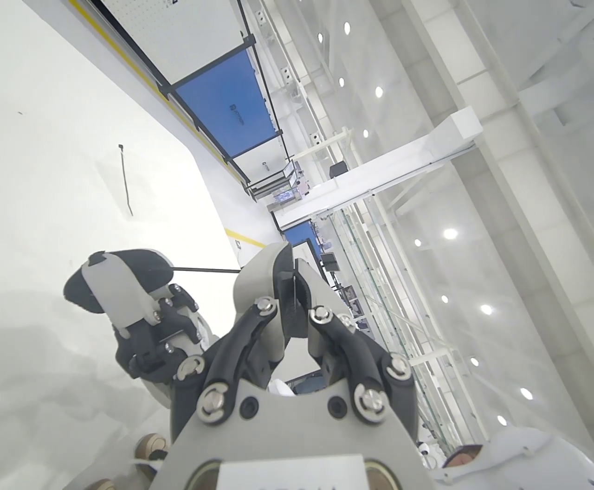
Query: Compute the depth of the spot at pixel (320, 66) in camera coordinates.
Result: 4.70 meters
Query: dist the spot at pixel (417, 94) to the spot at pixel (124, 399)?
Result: 4.19 meters
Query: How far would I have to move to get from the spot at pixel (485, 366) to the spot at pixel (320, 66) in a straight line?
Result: 6.83 meters
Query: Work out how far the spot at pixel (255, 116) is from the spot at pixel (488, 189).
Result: 3.07 meters
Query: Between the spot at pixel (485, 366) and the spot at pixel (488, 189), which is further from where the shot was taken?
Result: the spot at pixel (485, 366)
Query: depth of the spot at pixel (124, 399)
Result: 0.21 meters
